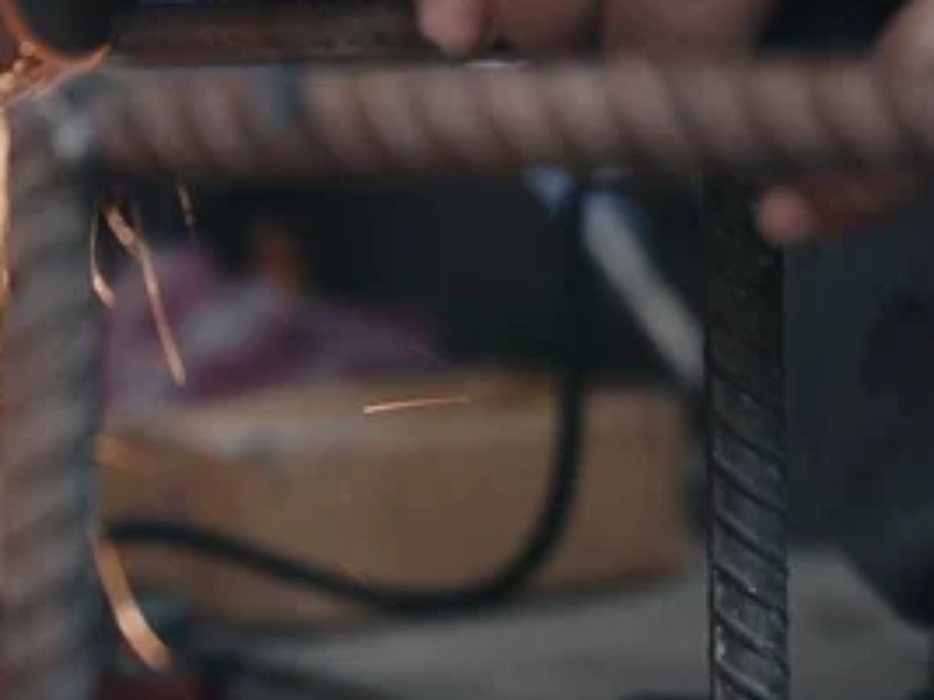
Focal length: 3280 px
Q1. what is distance of the black cord at x=536, y=533 to the camera
Give it in inches.
A1. 44.9

